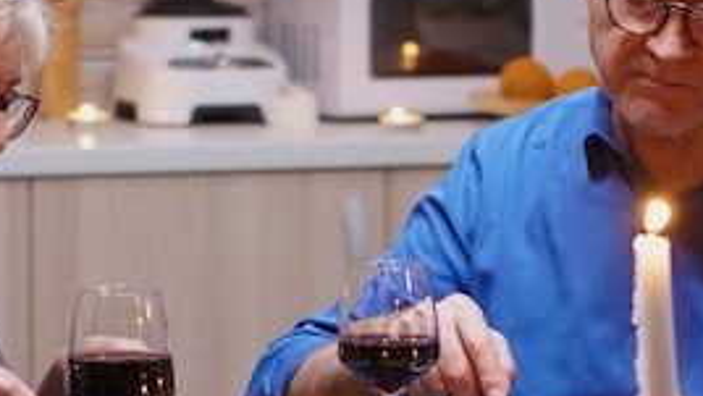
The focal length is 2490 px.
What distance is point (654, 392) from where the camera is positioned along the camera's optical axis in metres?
1.41

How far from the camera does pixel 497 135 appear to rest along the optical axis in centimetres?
264

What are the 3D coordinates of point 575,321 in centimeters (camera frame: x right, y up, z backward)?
(22, -12, -247)

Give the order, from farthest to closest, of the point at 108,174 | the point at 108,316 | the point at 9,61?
the point at 108,174
the point at 9,61
the point at 108,316

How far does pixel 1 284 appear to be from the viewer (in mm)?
3931

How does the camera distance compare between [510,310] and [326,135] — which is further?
[326,135]

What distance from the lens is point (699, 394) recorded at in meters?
2.40

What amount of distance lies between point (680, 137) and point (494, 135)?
0.23 meters

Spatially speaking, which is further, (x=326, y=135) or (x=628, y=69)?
(x=326, y=135)

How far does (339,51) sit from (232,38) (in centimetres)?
22

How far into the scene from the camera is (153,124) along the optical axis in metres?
4.28

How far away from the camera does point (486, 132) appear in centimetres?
264

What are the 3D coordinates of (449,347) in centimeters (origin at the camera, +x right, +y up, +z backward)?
(8, -12, -207)

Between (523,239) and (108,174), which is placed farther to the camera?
(108,174)

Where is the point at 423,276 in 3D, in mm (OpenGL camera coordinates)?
(56, -62, -1951)

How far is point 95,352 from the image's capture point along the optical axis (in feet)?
6.07

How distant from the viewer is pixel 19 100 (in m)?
2.28

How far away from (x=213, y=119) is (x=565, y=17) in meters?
0.64

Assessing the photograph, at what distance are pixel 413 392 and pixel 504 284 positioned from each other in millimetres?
322

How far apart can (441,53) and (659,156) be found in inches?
74.7

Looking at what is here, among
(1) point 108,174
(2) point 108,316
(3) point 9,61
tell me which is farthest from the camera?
(1) point 108,174

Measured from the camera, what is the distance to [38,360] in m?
3.95

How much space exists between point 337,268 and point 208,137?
30 centimetres
